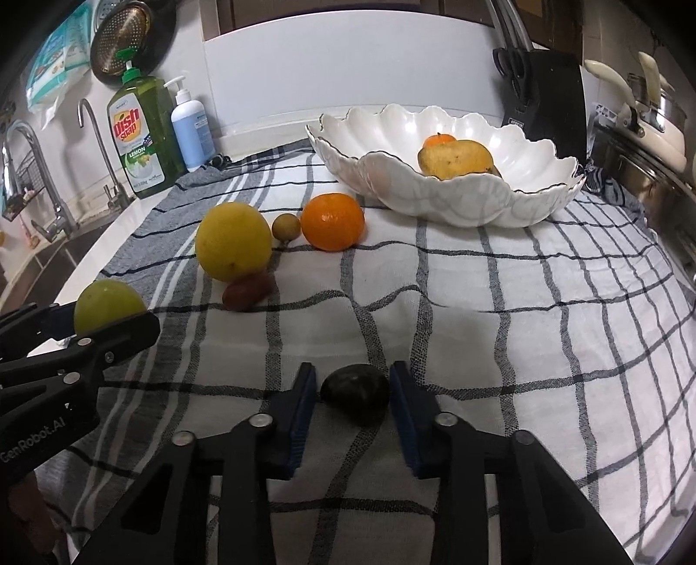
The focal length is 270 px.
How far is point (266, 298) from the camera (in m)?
0.17
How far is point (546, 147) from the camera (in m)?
0.22
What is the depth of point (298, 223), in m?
0.20
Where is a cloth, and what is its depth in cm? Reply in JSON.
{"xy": [559, 328], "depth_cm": 13.7}
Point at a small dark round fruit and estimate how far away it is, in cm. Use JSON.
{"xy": [356, 389], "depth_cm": 10.4}
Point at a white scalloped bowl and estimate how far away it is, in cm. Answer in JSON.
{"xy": [470, 201], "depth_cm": 15.1}
